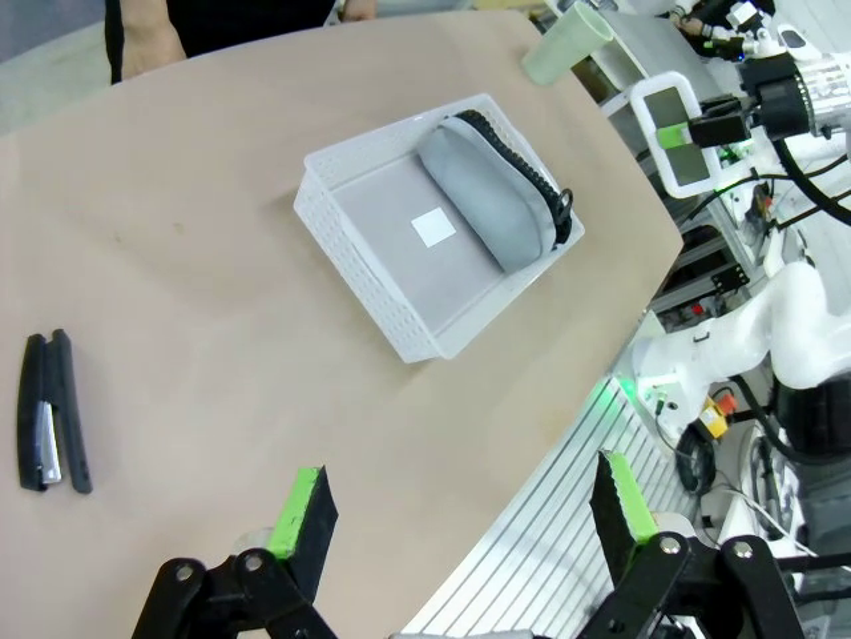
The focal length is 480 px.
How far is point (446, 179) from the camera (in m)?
0.534
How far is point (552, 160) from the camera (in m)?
0.705
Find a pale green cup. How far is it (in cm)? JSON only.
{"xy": [580, 32], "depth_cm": 64.3}
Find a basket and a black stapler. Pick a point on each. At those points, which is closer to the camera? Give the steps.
Basket: at (364, 185), depth ≈ 50.2 cm
Black stapler: at (45, 392), depth ≈ 27.0 cm
Depths: 27.0 < 50.2
Closer: black stapler
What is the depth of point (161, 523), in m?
0.312
